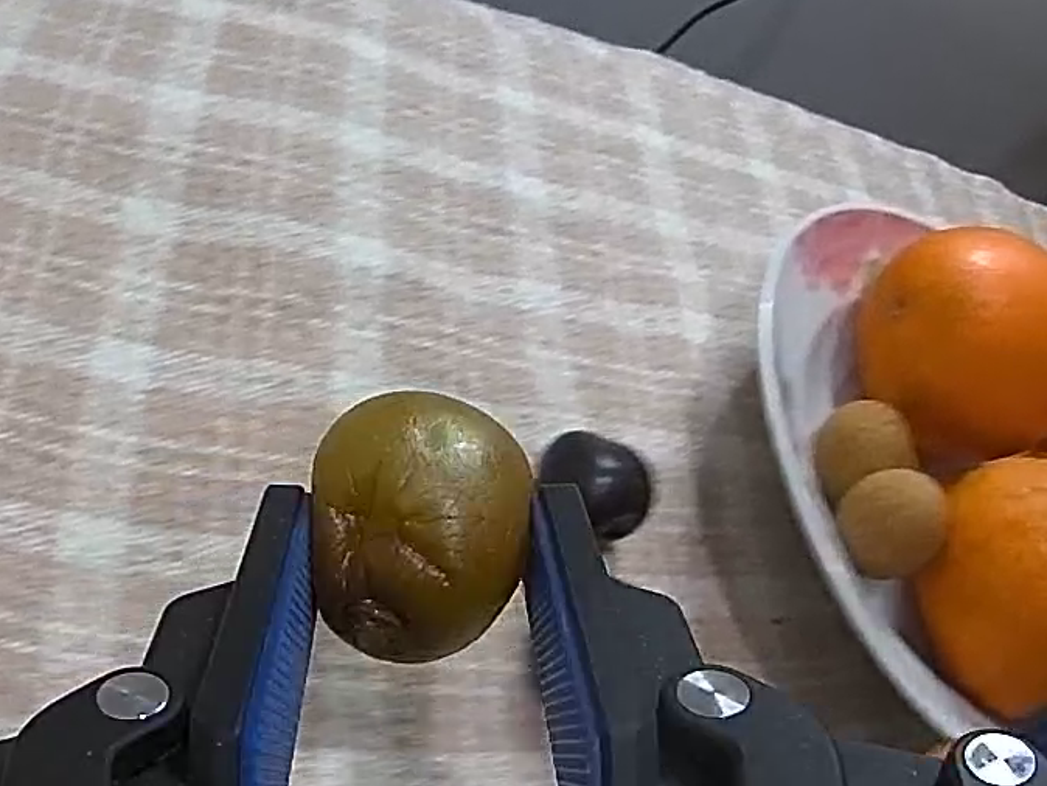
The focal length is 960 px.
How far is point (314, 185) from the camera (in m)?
0.229
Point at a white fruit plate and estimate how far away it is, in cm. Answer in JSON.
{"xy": [825, 263], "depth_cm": 24.9}
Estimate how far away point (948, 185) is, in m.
0.382
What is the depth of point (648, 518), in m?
0.207
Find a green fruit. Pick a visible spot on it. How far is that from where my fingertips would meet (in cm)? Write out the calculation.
Where the fingertips would meet: pixel (421, 519), depth: about 13.1 cm
Green fruit: pixel (420, 486), depth: about 11.0 cm
Forward = object depth - fingertip depth = 11.0 - 13.1 = -2.1 cm
Right of the fingertips: about 0.0 cm
Down from the fingertips: about -0.9 cm
Total distance = sqrt(forward^2 + right^2 + down^2) = sqrt((-2.1)^2 + 0.0^2 + (-0.9)^2) = 2.3 cm
